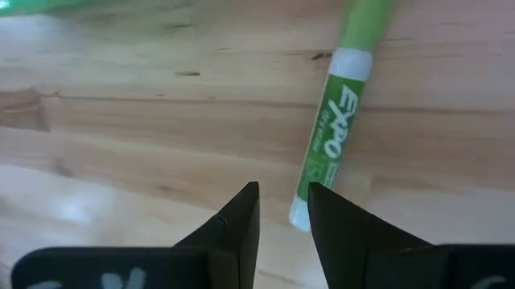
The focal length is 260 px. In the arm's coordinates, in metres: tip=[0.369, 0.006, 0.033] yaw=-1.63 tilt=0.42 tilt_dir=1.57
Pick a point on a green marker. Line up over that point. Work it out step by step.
Green marker: at (331, 137)
Spot straight below the gripper: (304, 159)
Gap right in the image: about 0.014 m
Gap up in the image: about 0.019 m
Image right, in the arm's axes = (cos(yaw), sin(yaw)) = (cos(-1.63), sin(-1.63)) = (-0.059, -0.998)
Image up, in the arm's axes = (-sin(yaw), cos(yaw)) = (0.998, -0.059)
Move = gap right * image right + gap up * image up = 0.014 * (-0.059, -0.998) + 0.019 * (0.998, -0.059) = (0.018, -0.015) m
Goal = tip + move = (0.369, 0.006) + (0.018, -0.015) = (0.387, -0.009) m
Length of the move = sqrt(0.018^2 + (-0.015)^2) = 0.023 m
Lined up before moving (within 0.02 m)? 0.023 >= 0.02, so no
